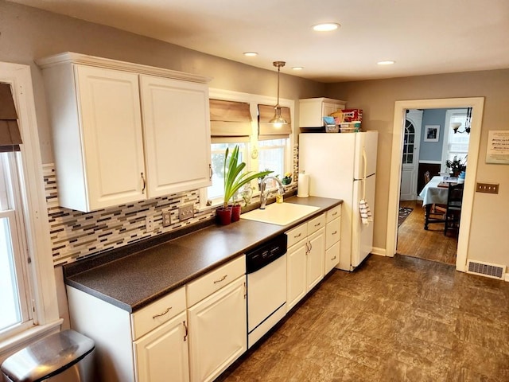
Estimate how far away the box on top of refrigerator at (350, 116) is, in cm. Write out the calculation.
Edges: (342, 115), (362, 115)
Real size: about 23.5 cm
Apparent size = 362 - 342 = 20 px
Focal length: about 340 px
Depth = focal length * real size / apparent size = 340 * 23.5 / 20 = 399.5 cm
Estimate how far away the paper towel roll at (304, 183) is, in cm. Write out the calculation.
Edges: (304, 172), (303, 197)
Real size: about 30.1 cm
Apparent size = sqrt((304 - 303)^2 + (197 - 172)^2) = 25 px
Depth = focal length * real size / apparent size = 340 * 30.1 / 25 = 409.4 cm
